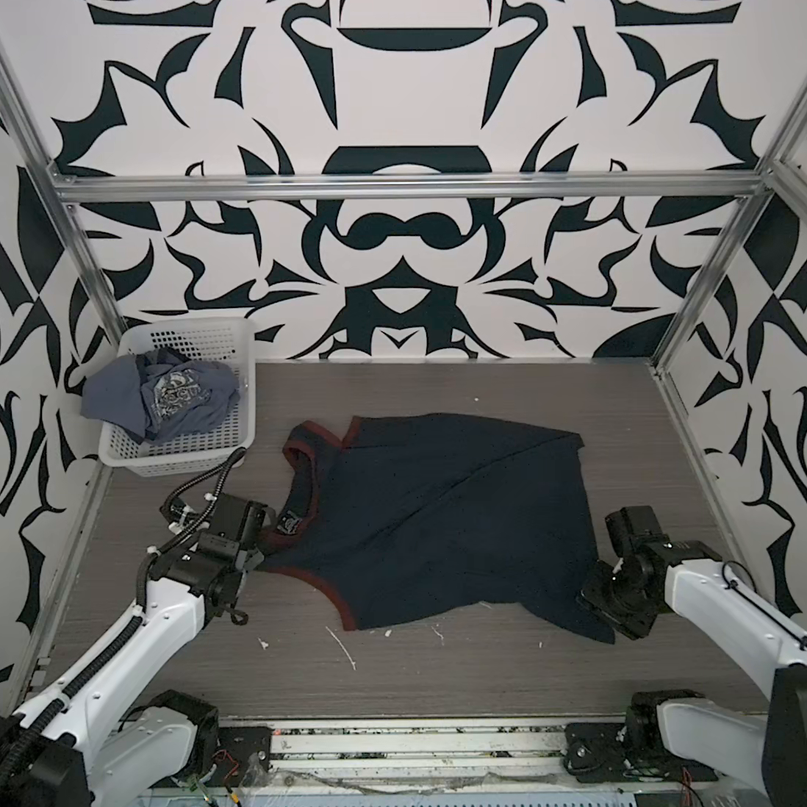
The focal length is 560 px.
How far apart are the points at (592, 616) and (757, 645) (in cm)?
32.2
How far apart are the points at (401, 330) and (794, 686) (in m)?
0.926
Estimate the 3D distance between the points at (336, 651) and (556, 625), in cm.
34.1
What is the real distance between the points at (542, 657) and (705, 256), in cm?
81.0
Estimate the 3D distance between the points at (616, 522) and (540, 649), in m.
0.243
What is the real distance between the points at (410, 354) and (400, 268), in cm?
22.7
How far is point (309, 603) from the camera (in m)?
0.897
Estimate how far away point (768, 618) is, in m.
0.509
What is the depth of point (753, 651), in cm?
49.6
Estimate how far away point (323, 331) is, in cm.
122.1
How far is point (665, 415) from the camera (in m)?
1.167
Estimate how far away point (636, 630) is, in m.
0.771
